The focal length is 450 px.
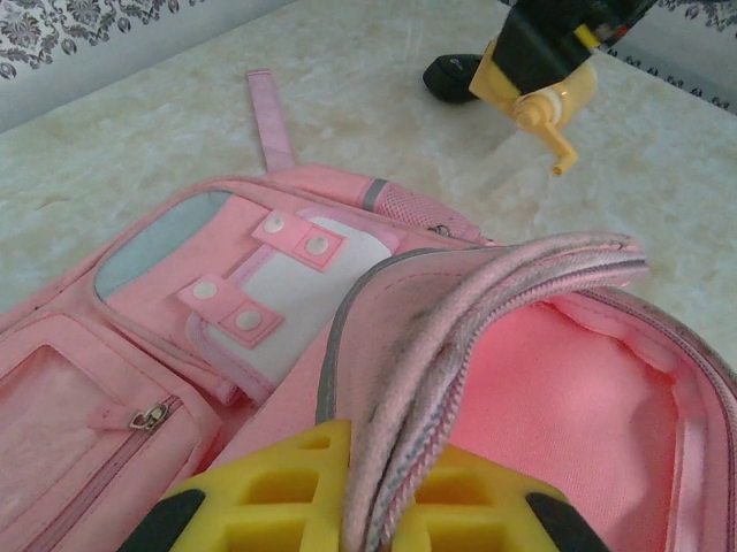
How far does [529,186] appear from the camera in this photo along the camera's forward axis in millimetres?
427

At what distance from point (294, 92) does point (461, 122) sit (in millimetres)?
181

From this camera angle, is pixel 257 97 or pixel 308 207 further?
pixel 257 97

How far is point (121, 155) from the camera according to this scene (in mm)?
423

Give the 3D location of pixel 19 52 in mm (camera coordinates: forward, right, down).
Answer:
(415, -317, -211)

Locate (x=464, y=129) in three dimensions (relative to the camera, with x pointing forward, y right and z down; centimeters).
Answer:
(46.7, 10.7, -15.6)

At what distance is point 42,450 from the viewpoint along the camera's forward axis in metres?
0.208

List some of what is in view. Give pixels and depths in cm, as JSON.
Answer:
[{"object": "black mouse", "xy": [451, 78], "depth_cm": 46.7}]

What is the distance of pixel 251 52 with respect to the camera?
0.522 m

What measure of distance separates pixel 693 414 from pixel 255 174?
366mm

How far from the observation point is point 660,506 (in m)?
0.154

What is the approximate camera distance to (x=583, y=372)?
0.181 m

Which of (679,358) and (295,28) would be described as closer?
(679,358)

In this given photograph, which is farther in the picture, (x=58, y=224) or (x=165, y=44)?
(x=165, y=44)

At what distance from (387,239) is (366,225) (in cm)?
1.7

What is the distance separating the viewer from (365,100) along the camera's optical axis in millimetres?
484

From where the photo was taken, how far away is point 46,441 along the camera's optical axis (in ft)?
0.689

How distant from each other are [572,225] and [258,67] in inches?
14.73
